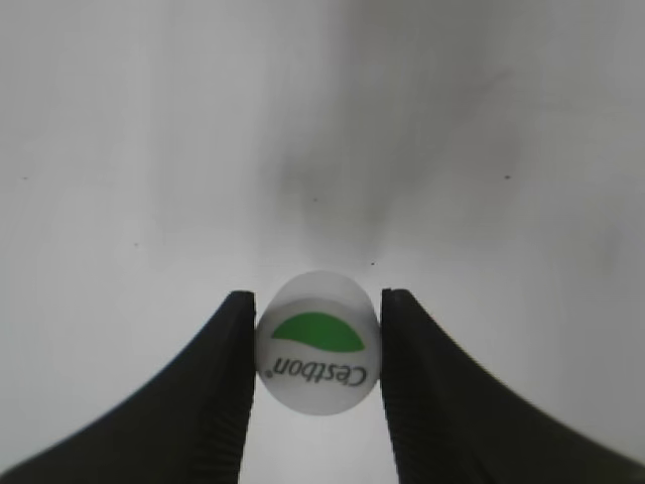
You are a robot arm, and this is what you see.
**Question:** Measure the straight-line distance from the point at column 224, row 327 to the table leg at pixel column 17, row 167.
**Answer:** Not in this picture

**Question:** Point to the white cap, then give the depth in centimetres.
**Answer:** column 317, row 343, 10.5 cm

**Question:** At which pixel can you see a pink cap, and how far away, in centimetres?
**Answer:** Not visible

